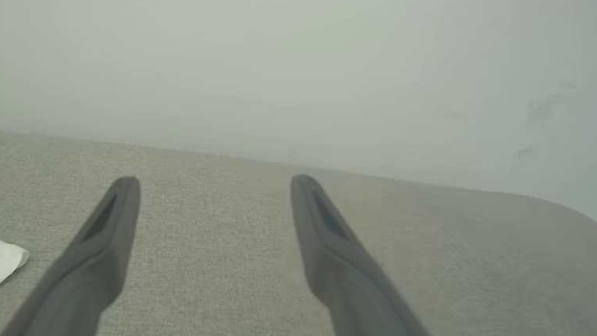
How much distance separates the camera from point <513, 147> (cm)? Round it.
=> 85
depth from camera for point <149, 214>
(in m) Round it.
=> 0.33
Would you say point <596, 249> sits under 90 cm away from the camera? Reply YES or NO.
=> YES.
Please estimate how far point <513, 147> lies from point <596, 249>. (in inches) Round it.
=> 13
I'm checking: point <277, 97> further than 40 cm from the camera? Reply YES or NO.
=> YES.
